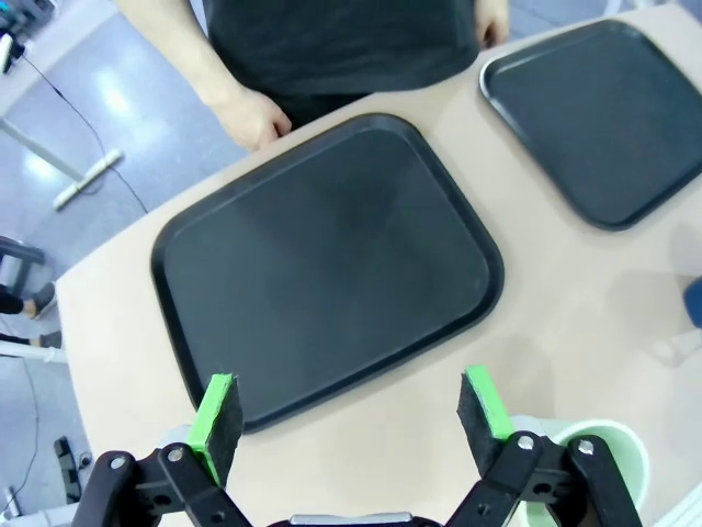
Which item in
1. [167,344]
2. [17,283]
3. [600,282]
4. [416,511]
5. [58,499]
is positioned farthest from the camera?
[17,283]

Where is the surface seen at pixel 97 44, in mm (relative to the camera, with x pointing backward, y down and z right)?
(-2044, -1571, -1769)

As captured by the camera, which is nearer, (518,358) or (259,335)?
(518,358)

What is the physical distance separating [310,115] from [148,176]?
4.443 ft

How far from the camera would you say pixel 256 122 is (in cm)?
50.2

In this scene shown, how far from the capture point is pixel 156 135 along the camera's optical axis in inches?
64.24

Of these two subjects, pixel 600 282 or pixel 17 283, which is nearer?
pixel 600 282

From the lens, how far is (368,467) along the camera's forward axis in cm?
34.4

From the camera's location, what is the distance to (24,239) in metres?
1.662

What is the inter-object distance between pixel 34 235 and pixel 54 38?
182.3 cm

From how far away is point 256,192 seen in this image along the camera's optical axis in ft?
1.442

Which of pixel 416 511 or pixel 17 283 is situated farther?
pixel 17 283

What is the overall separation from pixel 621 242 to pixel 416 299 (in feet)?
0.780

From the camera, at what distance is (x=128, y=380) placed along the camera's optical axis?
40.6cm

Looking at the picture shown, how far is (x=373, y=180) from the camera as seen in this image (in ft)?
1.378

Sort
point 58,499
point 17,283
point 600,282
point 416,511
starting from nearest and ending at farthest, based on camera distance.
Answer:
1. point 416,511
2. point 600,282
3. point 58,499
4. point 17,283

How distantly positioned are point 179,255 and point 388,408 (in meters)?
0.289

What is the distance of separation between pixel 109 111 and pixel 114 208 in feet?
2.191

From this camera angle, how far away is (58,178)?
1.721 meters

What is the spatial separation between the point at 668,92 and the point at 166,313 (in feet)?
2.389

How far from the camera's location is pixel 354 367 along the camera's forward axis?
370mm

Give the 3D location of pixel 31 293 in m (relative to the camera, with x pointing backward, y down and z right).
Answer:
(-1.553, 0.121, -1.625)

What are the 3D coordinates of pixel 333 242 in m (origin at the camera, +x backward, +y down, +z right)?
(-0.408, -0.028, -0.017)
